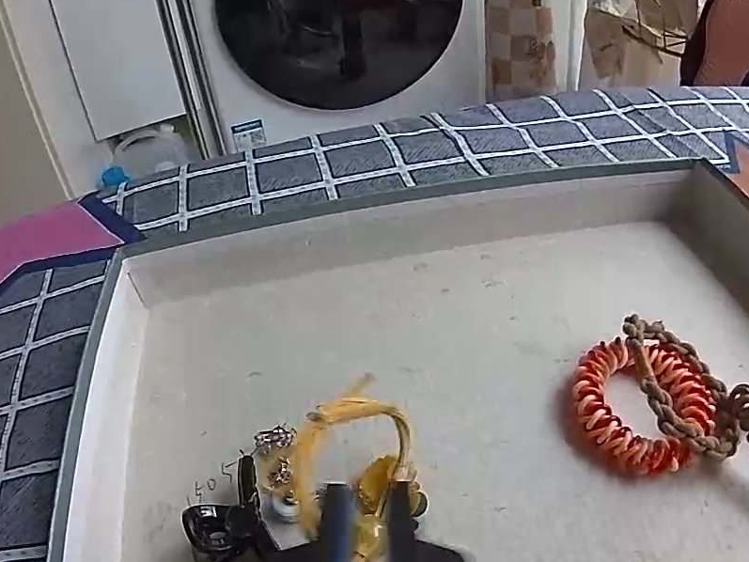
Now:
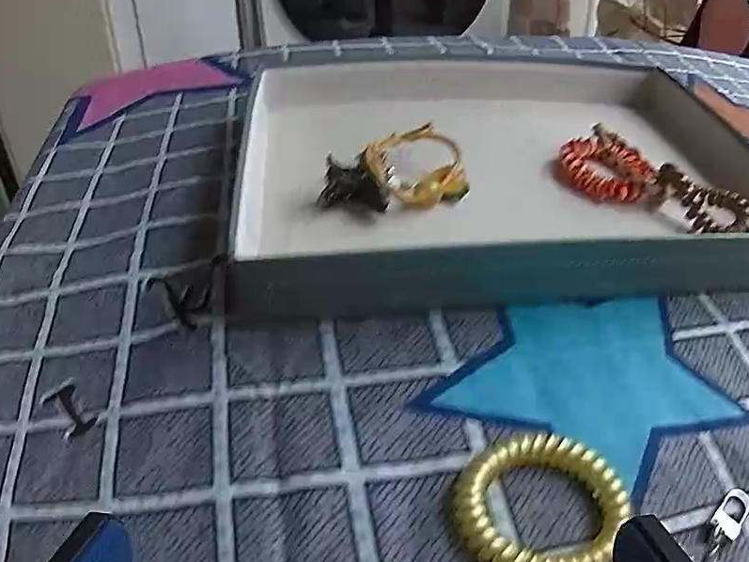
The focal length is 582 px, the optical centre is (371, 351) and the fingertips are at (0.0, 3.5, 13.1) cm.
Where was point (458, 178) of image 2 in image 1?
[409, 485]
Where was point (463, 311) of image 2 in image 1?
out of view
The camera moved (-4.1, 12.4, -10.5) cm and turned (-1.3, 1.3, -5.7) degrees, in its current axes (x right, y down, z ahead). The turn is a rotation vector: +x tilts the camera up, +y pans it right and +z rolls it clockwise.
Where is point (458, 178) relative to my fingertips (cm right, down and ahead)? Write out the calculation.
In image 1: (409, 485)
Lens distortion: small
With the camera's turn undone = (409, 485) rotated by (1.3, -1.3, 5.7) degrees = (383, 473)
Disparity in y = 473 - 178 = 295 px
Pixels from centre = 473 - 351 = 122 px
Depth = (focal length · move down - pixels from centre · move ahead) / disparity = (582 · 12.4 - 122 · (-10.5)) / 295 = (7216.8 - (-1281)) / 295 = 8497.8 / 295 = 28.8 cm
Right of the camera ≈ 4.5 cm
Down from the camera ≈ -9.0 cm
Offset = (right, down, depth) - fingertips = (4.5, -9.0, 28.8) - (0.0, 3.5, 13.1) = (4.5, -12.5, 15.7) cm
Would the fingertips close on that exact spot? no
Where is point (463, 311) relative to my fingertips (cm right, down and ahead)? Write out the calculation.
In image 1: out of view, so can't triangulate
Estimated depth ≈ 23.3 cm
Right of the camera = (x - centre x) · depth / focal length = (463 - 371) · 23.3 / 582 = 3.7 cm
Down from the camera = (y - centre y) · depth / focal length = (311 - 351) · 23.3 / 582 = -1.6 cm
Offset = (right, down, depth) - fingertips = (3.7, -1.6, 23.3) - (0.0, 3.5, 13.1) = (3.7, -5.1, 10.2) cm
Would the fingertips close on that exact spot? no
